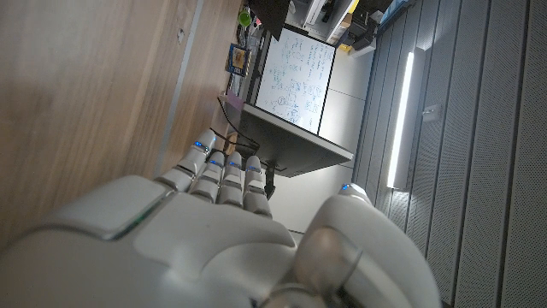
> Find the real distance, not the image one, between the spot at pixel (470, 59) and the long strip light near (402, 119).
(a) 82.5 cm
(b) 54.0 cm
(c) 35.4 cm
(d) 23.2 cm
b
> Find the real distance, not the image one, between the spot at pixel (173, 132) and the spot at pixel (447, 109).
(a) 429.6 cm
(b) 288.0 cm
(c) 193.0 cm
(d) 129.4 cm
c
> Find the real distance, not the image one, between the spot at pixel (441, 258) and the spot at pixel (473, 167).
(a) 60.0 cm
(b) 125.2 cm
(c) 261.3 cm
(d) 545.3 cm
a
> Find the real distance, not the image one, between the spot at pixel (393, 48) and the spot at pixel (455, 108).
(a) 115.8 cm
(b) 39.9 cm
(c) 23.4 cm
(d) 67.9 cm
a
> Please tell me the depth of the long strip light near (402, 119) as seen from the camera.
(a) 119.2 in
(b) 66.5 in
b
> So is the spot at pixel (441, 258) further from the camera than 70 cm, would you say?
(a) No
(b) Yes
b
